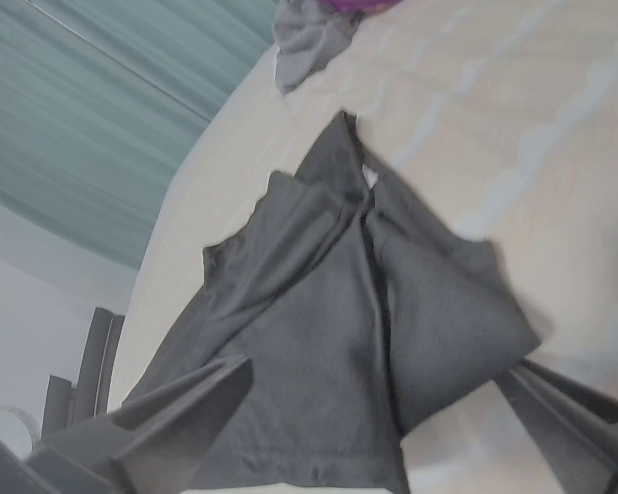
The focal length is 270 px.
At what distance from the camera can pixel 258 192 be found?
1.056 feet

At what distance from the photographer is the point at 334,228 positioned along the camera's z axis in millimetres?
168

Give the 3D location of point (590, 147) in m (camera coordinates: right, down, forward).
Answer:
(0.115, -0.040, 0.072)

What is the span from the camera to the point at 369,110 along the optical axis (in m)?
0.214

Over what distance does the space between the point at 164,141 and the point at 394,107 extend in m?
1.913

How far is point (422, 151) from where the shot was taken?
0.152m

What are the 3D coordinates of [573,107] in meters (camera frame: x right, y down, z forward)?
(0.121, -0.064, 0.080)

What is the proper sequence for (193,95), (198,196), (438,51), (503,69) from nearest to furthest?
1. (503,69)
2. (438,51)
3. (198,196)
4. (193,95)

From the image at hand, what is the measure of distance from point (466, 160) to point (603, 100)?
7.7 cm

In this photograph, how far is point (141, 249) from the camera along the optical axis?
7.919 feet

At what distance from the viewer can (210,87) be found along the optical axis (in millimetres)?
1468

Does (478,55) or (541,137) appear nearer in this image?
(541,137)

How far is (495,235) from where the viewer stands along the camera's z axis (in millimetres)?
99

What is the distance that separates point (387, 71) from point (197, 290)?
333 mm

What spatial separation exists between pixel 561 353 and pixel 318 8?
0.463 metres

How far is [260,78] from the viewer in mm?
701

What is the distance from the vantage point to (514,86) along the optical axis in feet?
0.358

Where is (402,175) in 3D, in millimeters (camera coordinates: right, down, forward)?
(57, -44, 159)

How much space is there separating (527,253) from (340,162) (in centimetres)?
14.3

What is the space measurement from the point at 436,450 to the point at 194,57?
1.834m

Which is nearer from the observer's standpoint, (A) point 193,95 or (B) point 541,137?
(B) point 541,137

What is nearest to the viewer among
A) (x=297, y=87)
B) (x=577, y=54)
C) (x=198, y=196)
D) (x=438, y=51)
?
(x=577, y=54)

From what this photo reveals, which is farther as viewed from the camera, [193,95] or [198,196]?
[193,95]
